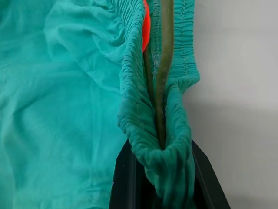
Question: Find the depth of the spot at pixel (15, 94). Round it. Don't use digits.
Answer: Fourteen centimetres

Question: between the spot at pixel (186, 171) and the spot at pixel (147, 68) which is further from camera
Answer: The spot at pixel (147, 68)

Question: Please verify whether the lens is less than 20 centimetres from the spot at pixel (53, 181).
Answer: Yes

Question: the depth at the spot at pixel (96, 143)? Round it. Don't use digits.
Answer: Eleven centimetres

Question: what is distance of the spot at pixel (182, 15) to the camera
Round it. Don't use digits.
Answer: Eleven centimetres

